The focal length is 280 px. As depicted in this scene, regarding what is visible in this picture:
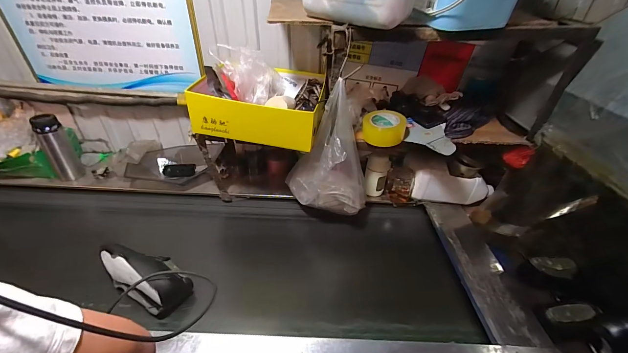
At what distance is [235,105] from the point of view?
0.710m

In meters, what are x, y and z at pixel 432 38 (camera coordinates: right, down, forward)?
(0.265, -0.309, 0.623)

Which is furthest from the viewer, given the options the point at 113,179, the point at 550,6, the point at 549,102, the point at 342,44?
the point at 113,179

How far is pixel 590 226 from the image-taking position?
0.764 metres

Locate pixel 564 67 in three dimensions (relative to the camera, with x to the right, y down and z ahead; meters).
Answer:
(0.617, -0.269, 0.687)

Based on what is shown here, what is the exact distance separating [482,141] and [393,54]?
1.272 feet

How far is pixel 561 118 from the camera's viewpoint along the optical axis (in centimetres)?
70.4

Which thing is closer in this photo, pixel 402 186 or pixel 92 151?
pixel 402 186

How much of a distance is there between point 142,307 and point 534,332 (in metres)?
0.905

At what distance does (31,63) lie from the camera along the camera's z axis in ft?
3.062

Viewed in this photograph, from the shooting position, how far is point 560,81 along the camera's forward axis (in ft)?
2.266

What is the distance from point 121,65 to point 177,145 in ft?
1.095

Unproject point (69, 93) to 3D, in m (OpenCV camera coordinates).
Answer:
(-0.866, -0.295, 0.988)

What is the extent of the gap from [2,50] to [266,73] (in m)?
0.945

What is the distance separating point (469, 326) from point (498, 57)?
77.8 centimetres

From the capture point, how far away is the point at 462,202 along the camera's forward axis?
0.994 m

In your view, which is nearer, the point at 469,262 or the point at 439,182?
the point at 469,262

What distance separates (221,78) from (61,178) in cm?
79.2

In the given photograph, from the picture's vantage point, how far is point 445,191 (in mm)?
965

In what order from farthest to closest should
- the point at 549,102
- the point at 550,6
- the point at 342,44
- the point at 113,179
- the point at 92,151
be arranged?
the point at 92,151 → the point at 113,179 → the point at 550,6 → the point at 549,102 → the point at 342,44

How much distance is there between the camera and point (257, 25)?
87.7 centimetres

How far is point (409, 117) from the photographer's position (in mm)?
841
